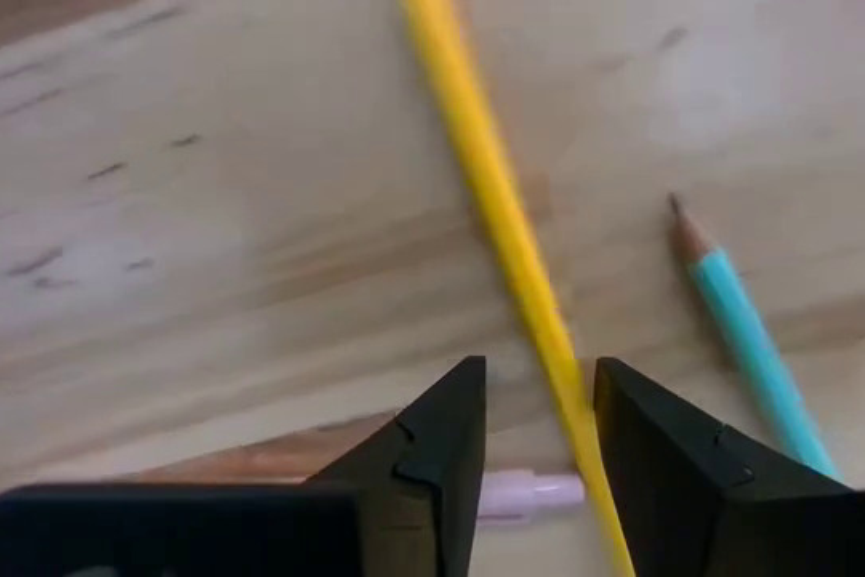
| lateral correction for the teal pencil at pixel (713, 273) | right: 3.1 centimeters |
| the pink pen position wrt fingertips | left: 0.6 centimeters / down: 2.8 centimeters / back: 0.1 centimeters |
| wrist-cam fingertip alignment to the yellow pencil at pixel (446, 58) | left: 2.0 centimeters / up: 6.3 centimeters |
